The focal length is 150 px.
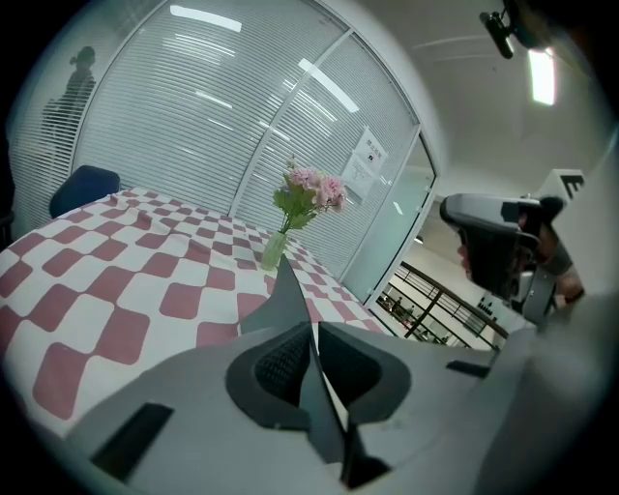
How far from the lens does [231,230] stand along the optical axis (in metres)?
0.596

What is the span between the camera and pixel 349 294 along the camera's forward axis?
55.6 centimetres

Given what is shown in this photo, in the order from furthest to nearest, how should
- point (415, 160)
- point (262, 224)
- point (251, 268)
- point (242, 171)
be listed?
point (415, 160) > point (262, 224) > point (242, 171) > point (251, 268)

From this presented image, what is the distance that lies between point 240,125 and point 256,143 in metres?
0.129

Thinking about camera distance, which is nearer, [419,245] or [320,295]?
[320,295]

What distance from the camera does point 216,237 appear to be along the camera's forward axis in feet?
1.534

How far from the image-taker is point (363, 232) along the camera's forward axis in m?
1.299

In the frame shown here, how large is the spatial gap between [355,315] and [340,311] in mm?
57

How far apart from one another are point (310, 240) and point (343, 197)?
700 mm

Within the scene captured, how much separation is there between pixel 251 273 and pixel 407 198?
1.943 m

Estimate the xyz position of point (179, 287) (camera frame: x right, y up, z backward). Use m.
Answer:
(-0.247, -0.074, -0.212)

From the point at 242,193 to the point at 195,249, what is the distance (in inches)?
19.02

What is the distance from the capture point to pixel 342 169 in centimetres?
92.8

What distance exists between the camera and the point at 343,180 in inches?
37.95

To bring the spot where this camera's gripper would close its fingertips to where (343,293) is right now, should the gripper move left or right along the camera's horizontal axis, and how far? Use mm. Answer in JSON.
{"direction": "right", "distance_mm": 118}

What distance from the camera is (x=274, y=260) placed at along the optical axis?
431 mm

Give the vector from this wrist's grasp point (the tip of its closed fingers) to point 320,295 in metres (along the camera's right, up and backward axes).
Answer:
(0.022, -0.098, -0.341)

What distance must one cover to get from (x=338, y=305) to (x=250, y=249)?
368mm

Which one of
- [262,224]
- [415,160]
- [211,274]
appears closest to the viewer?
[211,274]

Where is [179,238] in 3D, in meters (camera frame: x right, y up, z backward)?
(-0.361, 0.027, -0.317)

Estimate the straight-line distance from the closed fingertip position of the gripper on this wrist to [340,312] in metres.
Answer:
0.334

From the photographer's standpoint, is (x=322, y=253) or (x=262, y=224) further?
(x=322, y=253)

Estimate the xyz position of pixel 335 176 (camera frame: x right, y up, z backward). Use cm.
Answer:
(16.3, 49.2, -92.7)

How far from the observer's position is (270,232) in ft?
2.824

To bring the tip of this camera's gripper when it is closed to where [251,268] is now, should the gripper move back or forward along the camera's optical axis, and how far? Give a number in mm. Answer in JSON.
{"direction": "forward", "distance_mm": 285}

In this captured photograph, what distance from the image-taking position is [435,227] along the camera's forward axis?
171.38 inches

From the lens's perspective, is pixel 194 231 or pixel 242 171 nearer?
pixel 194 231
